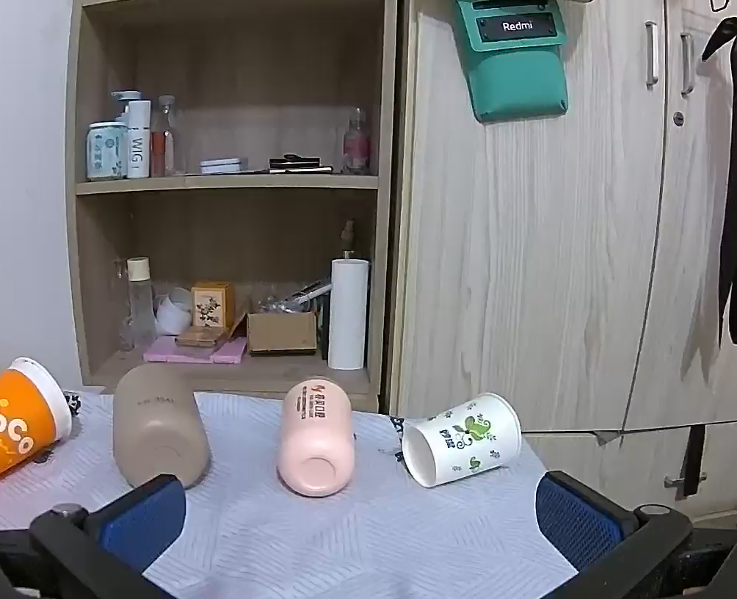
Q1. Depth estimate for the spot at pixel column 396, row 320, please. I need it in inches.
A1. Its depth is about 30.0 in.

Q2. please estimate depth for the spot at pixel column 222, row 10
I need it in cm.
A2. About 80.1 cm from the camera.

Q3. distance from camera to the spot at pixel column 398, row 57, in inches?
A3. 29.3 in.

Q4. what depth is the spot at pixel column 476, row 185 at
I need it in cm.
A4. Estimated at 71.6 cm.

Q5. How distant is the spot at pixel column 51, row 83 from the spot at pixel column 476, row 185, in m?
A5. 0.967 m

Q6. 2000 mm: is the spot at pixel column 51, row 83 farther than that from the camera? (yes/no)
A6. No.

